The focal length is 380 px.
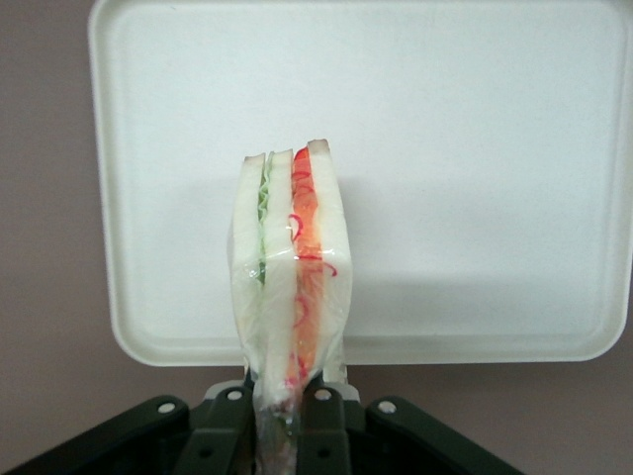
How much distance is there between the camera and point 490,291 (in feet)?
0.94

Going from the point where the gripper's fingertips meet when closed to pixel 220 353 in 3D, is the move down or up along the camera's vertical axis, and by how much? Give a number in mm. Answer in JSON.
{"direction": "down", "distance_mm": 33}

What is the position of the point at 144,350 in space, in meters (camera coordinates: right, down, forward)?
(-0.133, 0.082, 0.291)

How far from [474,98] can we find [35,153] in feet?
1.04

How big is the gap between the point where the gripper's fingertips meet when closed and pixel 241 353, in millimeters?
142

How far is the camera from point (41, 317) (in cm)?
29.1

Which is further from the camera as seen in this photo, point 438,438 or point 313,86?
point 313,86

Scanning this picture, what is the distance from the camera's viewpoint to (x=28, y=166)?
27.7 cm

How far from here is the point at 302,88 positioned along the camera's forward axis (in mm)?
269

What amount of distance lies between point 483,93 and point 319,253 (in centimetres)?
21.1

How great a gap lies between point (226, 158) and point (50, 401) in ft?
0.77

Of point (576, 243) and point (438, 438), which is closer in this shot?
point (438, 438)

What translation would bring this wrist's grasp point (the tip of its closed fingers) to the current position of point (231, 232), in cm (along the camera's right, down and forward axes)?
(-4.8, -6.0, 10.3)

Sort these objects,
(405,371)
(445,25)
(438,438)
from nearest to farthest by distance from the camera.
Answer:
(438,438) → (445,25) → (405,371)

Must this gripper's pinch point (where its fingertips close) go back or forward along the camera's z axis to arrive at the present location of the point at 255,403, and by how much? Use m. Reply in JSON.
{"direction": "back", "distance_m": 0.042}

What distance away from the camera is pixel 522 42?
266 mm

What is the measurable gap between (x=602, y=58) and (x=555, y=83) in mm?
35

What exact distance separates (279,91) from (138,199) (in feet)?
0.42

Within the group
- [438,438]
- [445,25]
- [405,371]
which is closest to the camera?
[438,438]

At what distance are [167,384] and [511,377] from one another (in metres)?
0.27

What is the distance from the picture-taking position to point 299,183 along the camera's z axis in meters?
0.16

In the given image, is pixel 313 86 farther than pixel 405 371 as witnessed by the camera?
No

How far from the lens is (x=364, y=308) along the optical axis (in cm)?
28.8

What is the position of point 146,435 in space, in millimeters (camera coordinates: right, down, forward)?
(-45, 50, 99)

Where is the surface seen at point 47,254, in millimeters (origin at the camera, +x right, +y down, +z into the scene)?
(-203, 9, 285)

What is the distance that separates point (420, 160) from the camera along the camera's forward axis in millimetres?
274

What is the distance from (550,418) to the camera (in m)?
0.30
